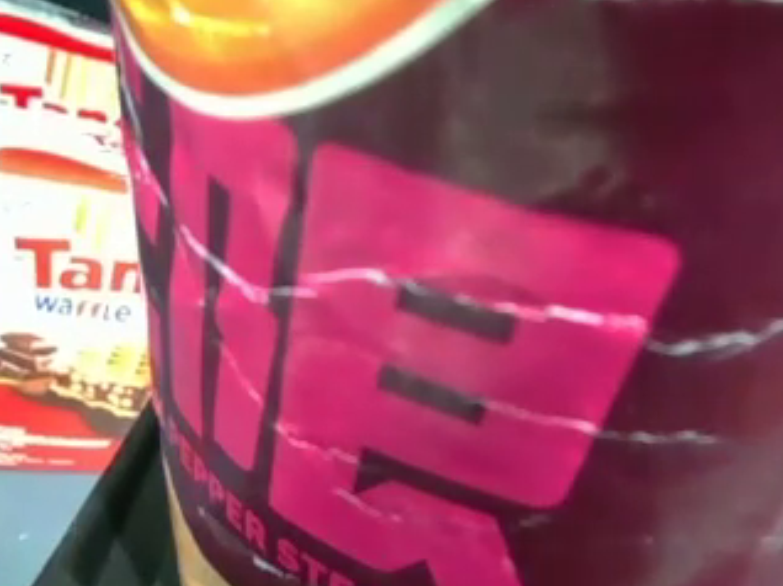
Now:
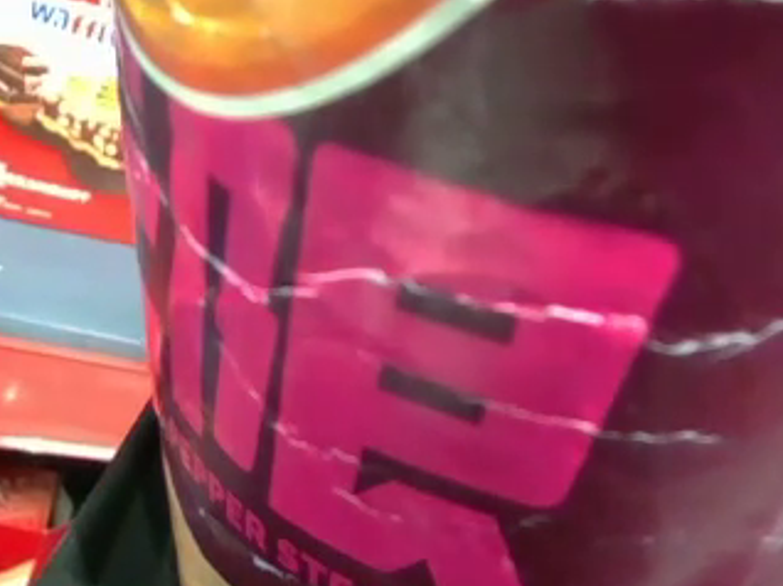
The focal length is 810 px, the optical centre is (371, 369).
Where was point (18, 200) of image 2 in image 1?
[40, 455]
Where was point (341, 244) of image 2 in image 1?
moved
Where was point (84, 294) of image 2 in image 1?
hidden
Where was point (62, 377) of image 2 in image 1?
out of view
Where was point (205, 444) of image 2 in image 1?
on the gripper
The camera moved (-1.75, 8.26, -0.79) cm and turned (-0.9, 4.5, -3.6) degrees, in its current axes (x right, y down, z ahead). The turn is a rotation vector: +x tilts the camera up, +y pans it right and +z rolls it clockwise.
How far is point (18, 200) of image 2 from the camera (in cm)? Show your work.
Match in image 1: (40, 455)
Lens distortion: small
With the camera's turn undone = (40, 455) rotated by (0.9, -4.5, 3.6) degrees = (-41, 421)
Parallax in y = 421 - 200 = 221 px
Pixels from centre = 421 - 369 = 52 px
Depth = (focal length * move down - pixels from centre * move ahead) / parallax = (810 * 8.26 - 52 * (-0.79)) / 221 = (6690.6 - (-41.08)) / 221 = 6731.68 / 221 = 30.5 cm
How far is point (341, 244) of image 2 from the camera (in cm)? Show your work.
Match in image 1: it moved, so can't triangulate
Depth ~ 4.7 cm
